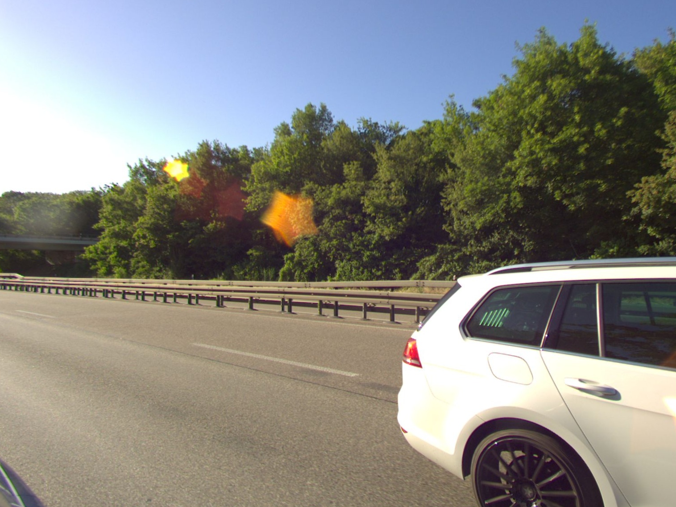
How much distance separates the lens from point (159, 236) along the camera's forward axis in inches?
1967

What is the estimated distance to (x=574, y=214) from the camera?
23.4 m

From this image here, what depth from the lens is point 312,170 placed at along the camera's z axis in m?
44.2

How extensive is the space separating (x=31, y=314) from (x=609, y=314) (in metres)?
17.5

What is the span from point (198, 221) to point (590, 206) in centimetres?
3715

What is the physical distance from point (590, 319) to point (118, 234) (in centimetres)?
6197

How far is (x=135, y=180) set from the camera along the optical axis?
59.3 m

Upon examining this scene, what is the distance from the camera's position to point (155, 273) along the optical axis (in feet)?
181

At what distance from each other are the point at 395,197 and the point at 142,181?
41.1m

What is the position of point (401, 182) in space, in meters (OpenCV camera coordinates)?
(4.66, -5.03, 32.37)

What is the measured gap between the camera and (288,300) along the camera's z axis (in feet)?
45.9

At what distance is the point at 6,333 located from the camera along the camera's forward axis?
427 inches

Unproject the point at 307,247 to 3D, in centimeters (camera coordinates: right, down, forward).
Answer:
(-256, -52, 3745)

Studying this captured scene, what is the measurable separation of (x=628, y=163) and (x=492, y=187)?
6798mm

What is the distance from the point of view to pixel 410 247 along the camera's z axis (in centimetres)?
3289

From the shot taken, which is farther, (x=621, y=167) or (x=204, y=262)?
(x=204, y=262)

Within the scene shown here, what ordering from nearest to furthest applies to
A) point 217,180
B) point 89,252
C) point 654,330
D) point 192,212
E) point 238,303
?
point 654,330 < point 238,303 < point 192,212 < point 217,180 < point 89,252

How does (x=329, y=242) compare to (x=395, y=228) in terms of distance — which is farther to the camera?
(x=329, y=242)

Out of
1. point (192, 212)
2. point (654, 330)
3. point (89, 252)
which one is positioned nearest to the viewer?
point (654, 330)

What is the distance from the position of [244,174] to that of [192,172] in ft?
18.6

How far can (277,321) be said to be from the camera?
11.6m

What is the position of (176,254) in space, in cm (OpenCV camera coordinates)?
(-1859, 5, 5212)

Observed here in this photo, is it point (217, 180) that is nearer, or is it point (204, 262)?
point (204, 262)
